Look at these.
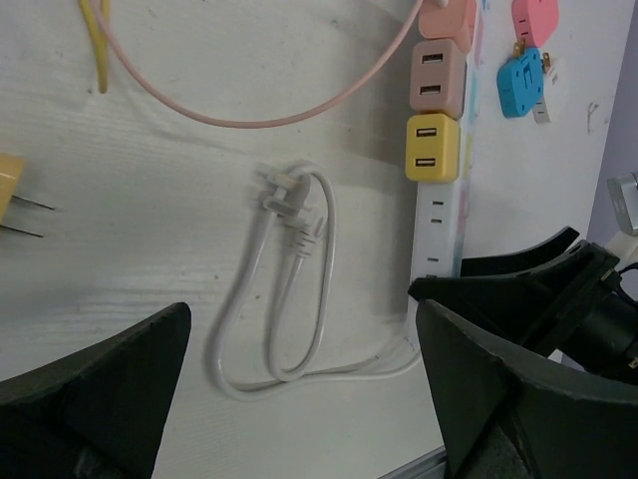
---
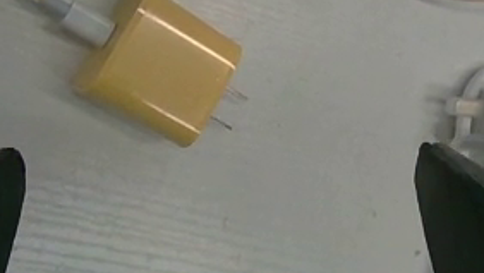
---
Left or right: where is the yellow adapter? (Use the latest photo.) Left.
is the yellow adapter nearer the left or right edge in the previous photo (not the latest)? Right.
